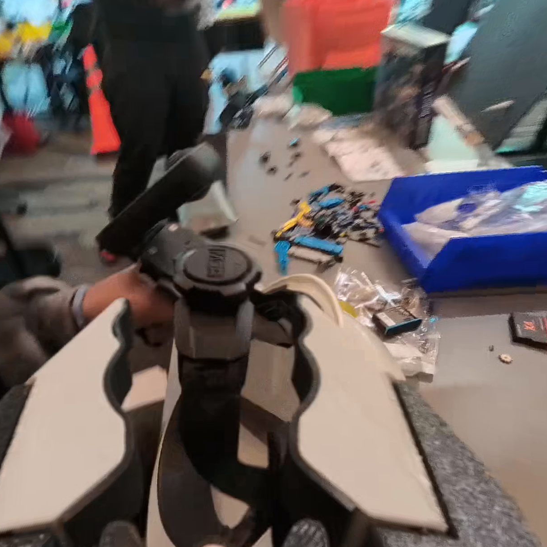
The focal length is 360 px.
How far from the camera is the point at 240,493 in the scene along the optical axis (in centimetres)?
17.3

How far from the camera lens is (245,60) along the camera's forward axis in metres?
2.313

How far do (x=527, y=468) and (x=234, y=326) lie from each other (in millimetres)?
378

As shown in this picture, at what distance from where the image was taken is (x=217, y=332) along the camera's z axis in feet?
0.579

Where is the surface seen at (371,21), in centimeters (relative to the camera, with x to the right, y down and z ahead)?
(30.4, -83.1, 148.0)

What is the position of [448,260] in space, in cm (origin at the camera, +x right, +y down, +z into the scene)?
(23.9, -0.8, 56.9)

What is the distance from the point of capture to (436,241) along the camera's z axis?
62.8 centimetres

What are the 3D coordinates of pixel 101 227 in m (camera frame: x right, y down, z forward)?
(-1.095, -0.277, 2.207)

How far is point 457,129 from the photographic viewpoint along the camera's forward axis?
81.5 centimetres

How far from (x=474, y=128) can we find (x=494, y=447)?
595mm

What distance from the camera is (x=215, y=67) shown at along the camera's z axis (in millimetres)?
2231

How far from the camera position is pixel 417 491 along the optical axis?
0.064 m

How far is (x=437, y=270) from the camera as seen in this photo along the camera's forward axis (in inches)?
22.75

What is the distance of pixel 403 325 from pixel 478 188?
34.7 cm

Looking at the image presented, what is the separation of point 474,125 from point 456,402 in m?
0.555

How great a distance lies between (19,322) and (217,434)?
0.259 metres

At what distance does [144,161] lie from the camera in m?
1.637
